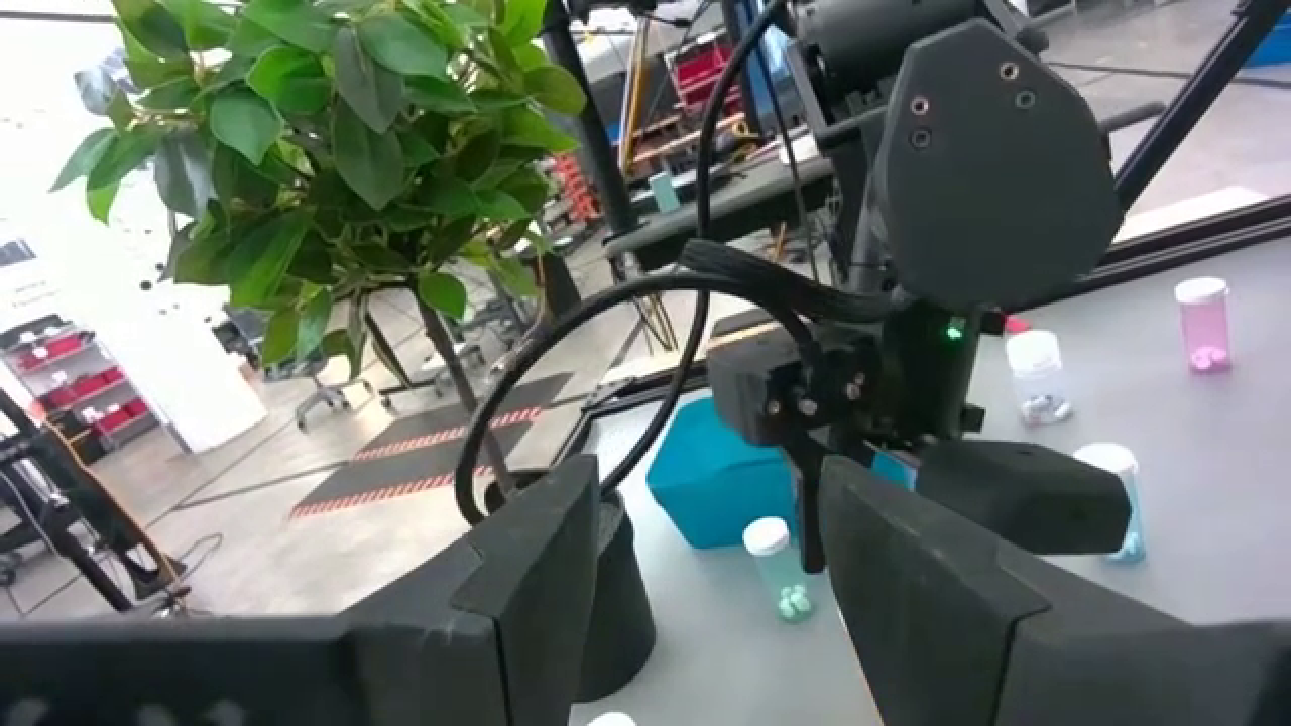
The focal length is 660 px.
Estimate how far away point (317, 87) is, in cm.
23.2
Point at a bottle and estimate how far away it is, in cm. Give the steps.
Position in the image: (1033, 353)
Edge pixels: (1028, 330), (1047, 421)
Apparent size = sqrt((1047 - 1028)^2 + (421 - 330)^2) = 93 px
True size ≈ 6.8 cm
Distance = focal length * true size / apparent size = 660 * 6.8 / 93 = 48.3 cm
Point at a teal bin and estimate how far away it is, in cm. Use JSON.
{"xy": [719, 480], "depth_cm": 45.6}
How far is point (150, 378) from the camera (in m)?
4.535
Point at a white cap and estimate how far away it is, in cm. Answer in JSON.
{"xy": [769, 531], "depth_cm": 38.2}
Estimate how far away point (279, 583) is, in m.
2.829
